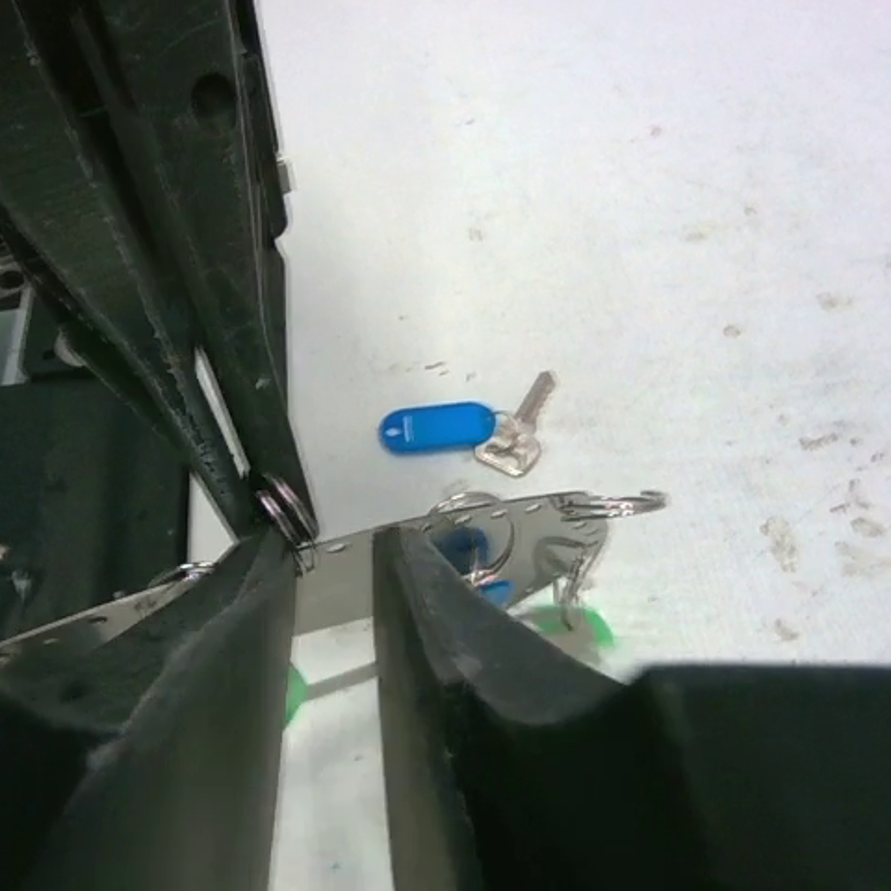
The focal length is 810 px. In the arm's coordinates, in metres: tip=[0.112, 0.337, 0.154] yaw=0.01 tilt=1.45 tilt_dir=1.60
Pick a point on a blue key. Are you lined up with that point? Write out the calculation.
Blue key: at (431, 427)
Going straight down, the gripper lands at: (393, 738)
Offset right in the picture ≈ 0.020 m
Offset up in the picture ≈ 0.123 m
Picture right, in the arm's axes = (cos(yaw), sin(yaw)) = (cos(0.01), sin(0.01)) = (1.000, 0.010)
Picture up, in the arm's axes = (-sin(yaw), cos(yaw)) = (-0.010, 1.000)
Move = offset right · picture right + offset up · picture up = 0.020 · (1.000, 0.010) + 0.123 · (-0.010, 1.000) = (0.019, 0.123) m
Target = tip + move = (0.112, 0.337) + (0.019, 0.123) = (0.131, 0.460) m
Distance to move = √(0.019² + 0.123²) = 0.124 m
Lined up (within 0.02 m)? 0.124 ≥ 0.02, so no
